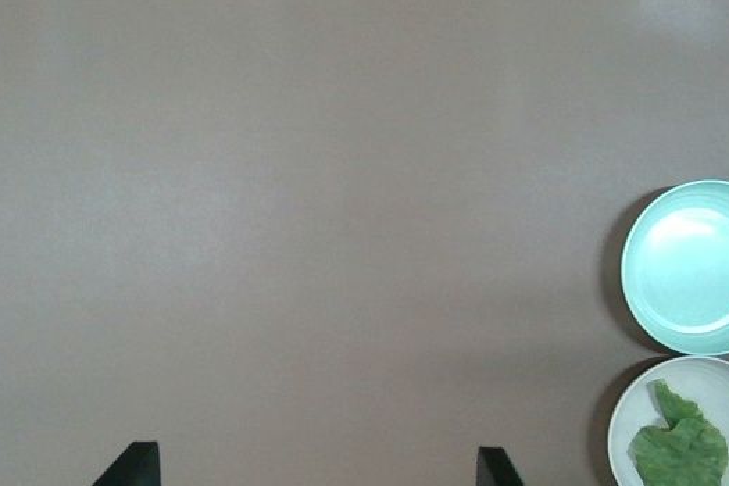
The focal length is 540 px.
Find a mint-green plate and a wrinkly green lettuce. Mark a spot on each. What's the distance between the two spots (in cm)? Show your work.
Mint-green plate: at (707, 253), depth ≈ 61.5 cm
Wrinkly green lettuce: at (683, 457), depth ≈ 60.7 cm
Gap in the image plane ≈ 23.5 cm
Depth gap = 61.5 − 60.7 = 0.8 cm
Total distance = √(gap in the image plane² + depth gap²) = √(23.5² + 0.8²) = 23.5 cm
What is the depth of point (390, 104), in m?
0.608
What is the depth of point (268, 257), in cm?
61.1
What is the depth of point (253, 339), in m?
0.614
